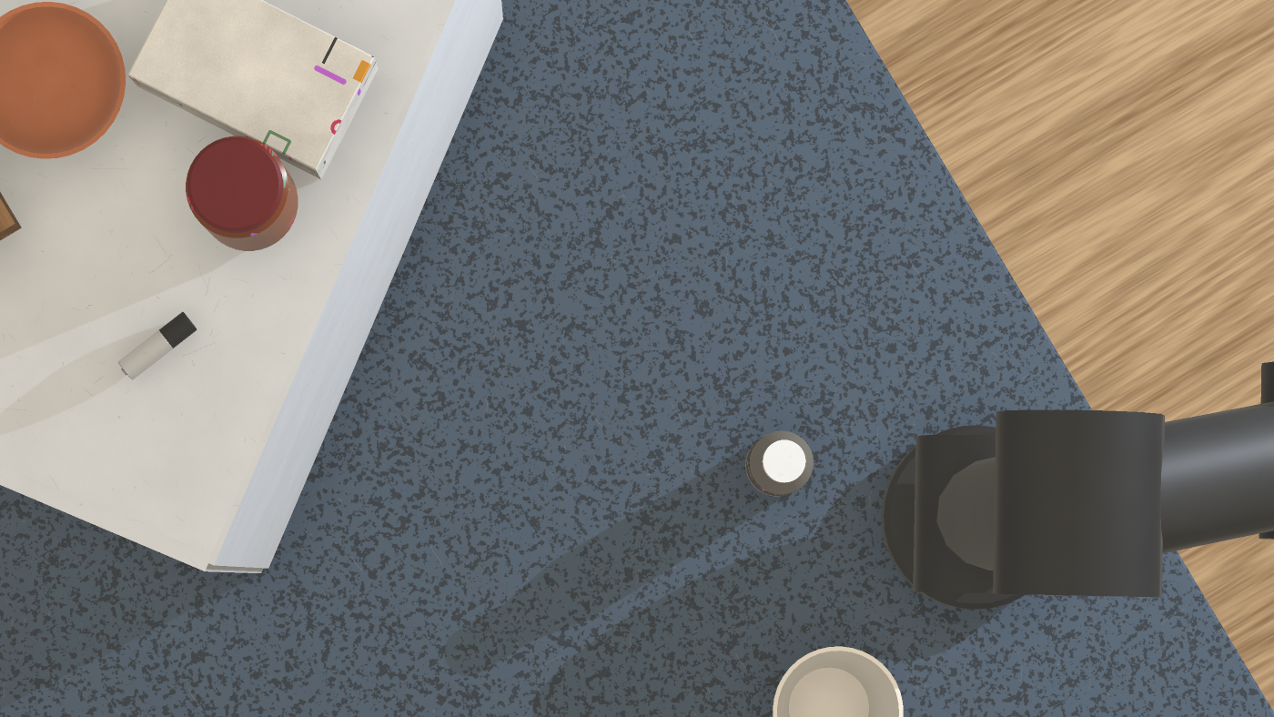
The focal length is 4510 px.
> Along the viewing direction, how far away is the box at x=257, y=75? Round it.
~269 centimetres.
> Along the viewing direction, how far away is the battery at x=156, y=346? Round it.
~273 centimetres.
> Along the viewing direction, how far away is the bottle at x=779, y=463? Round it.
~317 centimetres.
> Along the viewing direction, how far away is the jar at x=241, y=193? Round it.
~262 centimetres.
